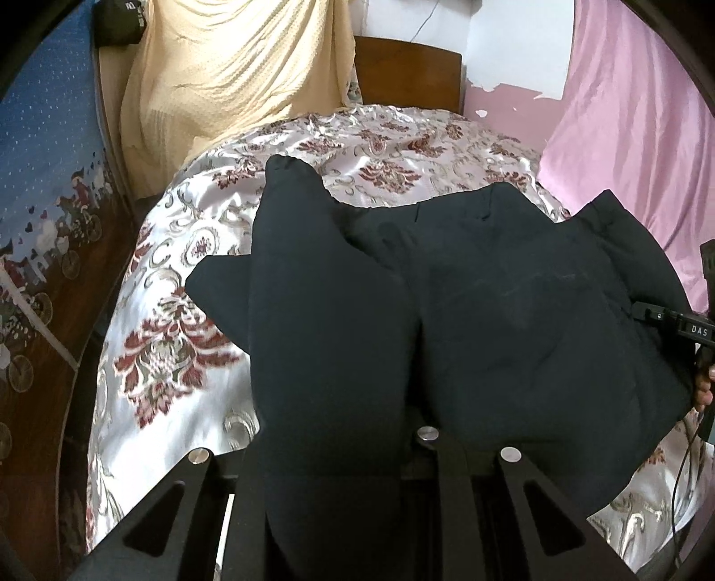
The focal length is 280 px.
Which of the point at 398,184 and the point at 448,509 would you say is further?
the point at 398,184

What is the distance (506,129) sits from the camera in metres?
1.102

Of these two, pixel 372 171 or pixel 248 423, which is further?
pixel 372 171

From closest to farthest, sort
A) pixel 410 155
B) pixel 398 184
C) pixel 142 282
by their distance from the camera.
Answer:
pixel 142 282
pixel 398 184
pixel 410 155

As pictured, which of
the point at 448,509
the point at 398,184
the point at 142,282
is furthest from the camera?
the point at 398,184

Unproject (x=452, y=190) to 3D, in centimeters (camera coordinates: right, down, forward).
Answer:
(23.6, -29.0, 58.4)

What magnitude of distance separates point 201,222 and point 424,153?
2.231 ft

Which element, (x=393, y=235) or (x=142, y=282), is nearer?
(x=393, y=235)

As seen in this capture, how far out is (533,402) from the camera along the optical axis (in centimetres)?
11.5

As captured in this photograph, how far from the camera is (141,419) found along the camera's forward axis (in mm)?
175

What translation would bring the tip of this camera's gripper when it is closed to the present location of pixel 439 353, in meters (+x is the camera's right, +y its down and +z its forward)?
(0.046, -0.013, 0.010)

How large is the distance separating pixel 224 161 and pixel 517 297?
653mm

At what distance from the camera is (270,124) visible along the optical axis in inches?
30.02

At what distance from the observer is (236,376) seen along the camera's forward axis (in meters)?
0.225

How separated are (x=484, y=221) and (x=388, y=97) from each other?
164.7 centimetres

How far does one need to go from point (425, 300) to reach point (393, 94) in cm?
173.1

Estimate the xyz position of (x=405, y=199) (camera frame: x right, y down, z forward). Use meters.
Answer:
(0.106, -0.233, 0.531)

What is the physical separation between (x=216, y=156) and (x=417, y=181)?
1.614 feet

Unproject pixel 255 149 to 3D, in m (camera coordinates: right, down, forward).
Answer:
(-0.253, -0.415, 0.585)

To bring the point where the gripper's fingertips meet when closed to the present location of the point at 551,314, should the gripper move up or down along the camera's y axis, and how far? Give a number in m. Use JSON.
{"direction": "up", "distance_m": 0.033}

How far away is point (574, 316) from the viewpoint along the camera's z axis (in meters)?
0.139

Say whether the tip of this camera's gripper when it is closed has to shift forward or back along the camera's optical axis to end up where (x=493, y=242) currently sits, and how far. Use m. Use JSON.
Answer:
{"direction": "forward", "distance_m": 0.050}

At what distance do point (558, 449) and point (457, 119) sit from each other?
5.352 ft

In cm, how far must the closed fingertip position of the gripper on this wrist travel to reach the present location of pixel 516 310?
10.6

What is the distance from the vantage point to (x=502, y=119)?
3.613ft

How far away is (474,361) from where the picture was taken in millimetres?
134

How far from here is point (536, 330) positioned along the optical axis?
0.138 metres
